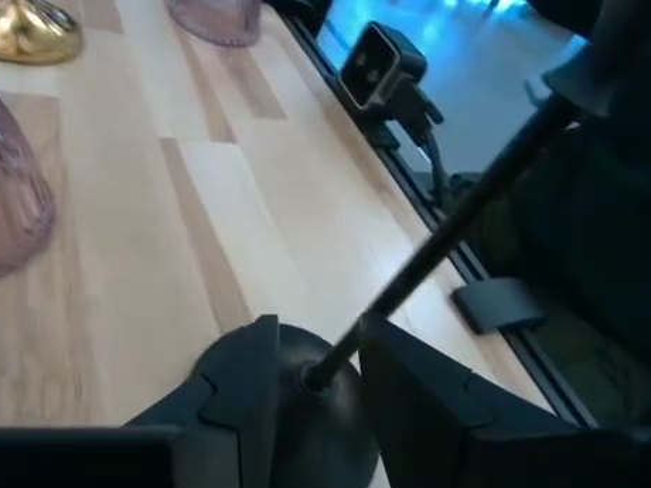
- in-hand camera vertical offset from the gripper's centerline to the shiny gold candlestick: Up 0.085 m.
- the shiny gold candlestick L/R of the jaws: Left.
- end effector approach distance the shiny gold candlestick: 0.166 m.
